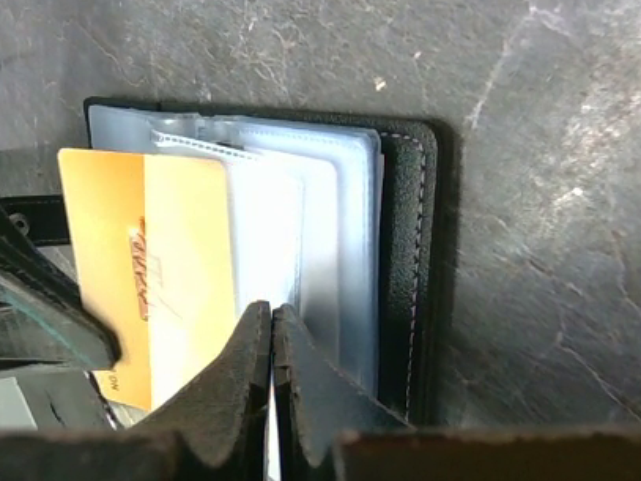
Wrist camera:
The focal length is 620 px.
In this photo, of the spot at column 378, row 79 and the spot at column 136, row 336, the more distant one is the spot at column 136, row 336.
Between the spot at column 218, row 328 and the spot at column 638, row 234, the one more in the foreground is the spot at column 638, row 234.
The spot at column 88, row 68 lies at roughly 227mm from the camera.
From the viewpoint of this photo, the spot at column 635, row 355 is 99mm away.
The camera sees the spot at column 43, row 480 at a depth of 31mm.
